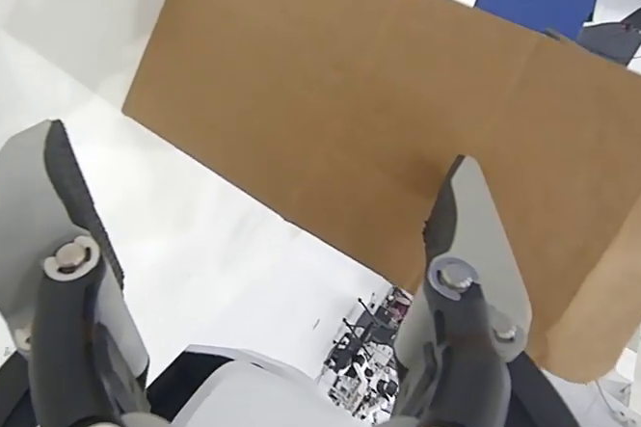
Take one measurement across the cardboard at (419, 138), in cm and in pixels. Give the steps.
Physical size ≈ 7.9 cm
Endpoints: (353, 257), (489, 14)
Apparent size = √((489 - 353)² + (257 - 14)²) = 278 px
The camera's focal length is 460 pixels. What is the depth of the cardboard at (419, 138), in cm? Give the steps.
Distance = focal length · physical size / apparent size = 460 · 7.9 / 278 = 13.1 cm
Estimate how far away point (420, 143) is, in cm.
13.1
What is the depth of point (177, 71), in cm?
16.9
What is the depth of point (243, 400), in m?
0.499
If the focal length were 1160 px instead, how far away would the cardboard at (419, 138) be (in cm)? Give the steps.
Distance = focal length · physical size / apparent size = 1160 · 7.9 / 278 = 33.0 cm
